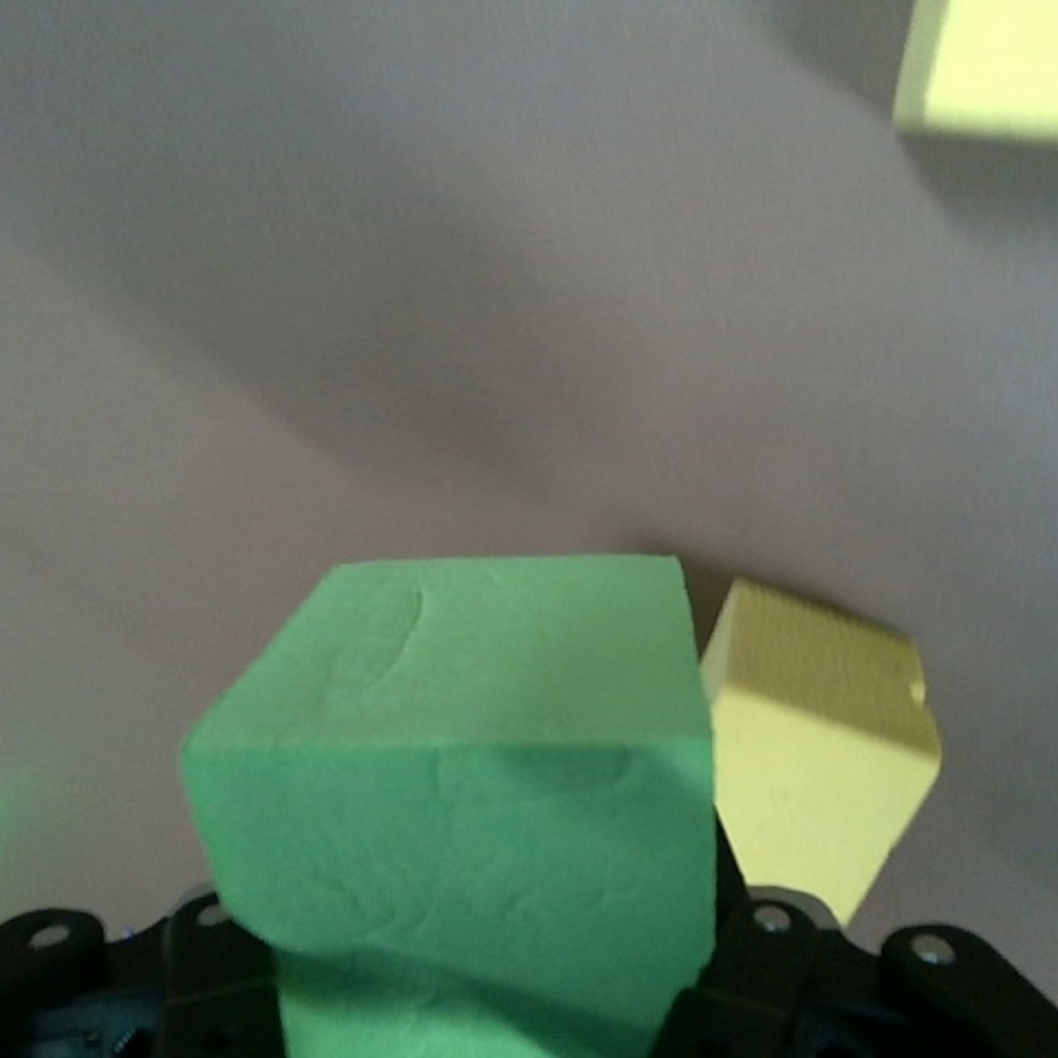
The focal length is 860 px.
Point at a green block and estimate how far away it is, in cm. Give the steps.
Position in the image: (448, 787)
Edges: (196, 816), (711, 801)
Span in the image = sqrt((711 - 196)**2 + (816 - 801)**2) = 515 px
Actual span ~ 5.9 cm
Depth = focal length * actual span / span in the image = 860 * 5.9 / 515 = 9.9 cm
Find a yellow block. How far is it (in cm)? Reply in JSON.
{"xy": [825, 732], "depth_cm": 21.5}
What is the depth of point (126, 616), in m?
0.330
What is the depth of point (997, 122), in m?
0.151
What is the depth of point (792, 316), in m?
0.233
